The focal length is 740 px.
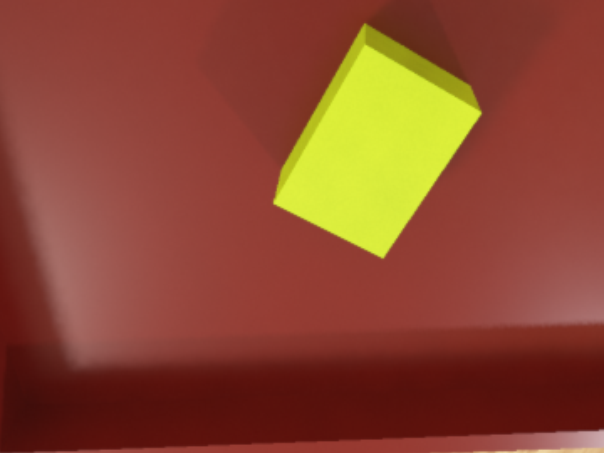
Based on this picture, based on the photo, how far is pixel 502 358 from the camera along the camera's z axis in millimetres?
257

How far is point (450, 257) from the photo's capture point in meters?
0.239

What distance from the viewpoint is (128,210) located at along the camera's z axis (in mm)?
239

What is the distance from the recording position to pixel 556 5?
0.200 m

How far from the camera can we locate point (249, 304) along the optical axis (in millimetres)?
253

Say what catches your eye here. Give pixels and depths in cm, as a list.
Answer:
- block [376,143]: 19.8 cm
- tray [549,262]: 23.7 cm
